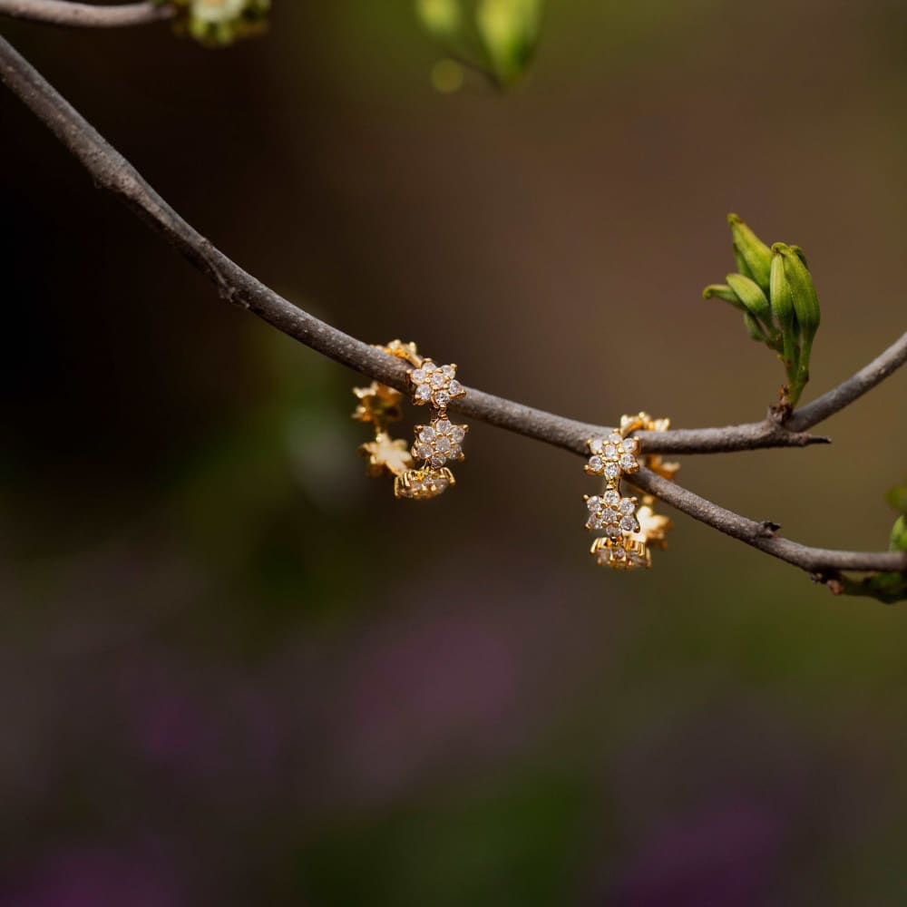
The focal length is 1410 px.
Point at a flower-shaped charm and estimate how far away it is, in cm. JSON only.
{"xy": [423, 483], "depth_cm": 14.4}
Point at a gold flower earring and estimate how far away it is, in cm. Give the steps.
Location: (427, 436)
Edge pixels: (411, 344), (418, 500)
Size in the image = sqrt((418 - 411)^2 + (500 - 344)^2) = 156 px
Actual size: about 1.6 cm
Distance from the camera = focal length * actual size / size in the image = 1410 * 1.6 / 156 = 14.5 cm
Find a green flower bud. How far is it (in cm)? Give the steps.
Location: (785, 323)
Edge pixels: (776, 254), (796, 401)
Size in the image = sqrt((796 - 776)^2 + (401 - 254)^2) = 148 px
Actual size: about 1.4 cm
Distance from the camera = focal length * actual size / size in the image = 1410 * 1.4 / 148 = 13.3 cm
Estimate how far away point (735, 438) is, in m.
0.133
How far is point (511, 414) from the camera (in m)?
0.133
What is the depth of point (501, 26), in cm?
15.7
